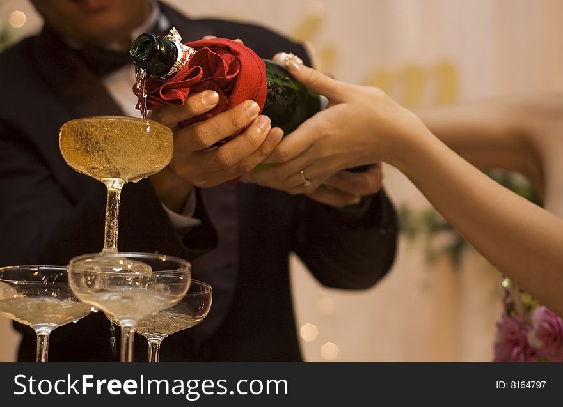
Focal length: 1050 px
> Give your best guess for how wide the red cloth napkin is. Give it in cm.
11.8 cm
> For a 5 cm opening, is the champagne coupe glass @ (115,156) narrow enough?
nope
> Work out how far the champagne bottle is from the camera's viewpoint. Give it in cm.
102.8 cm
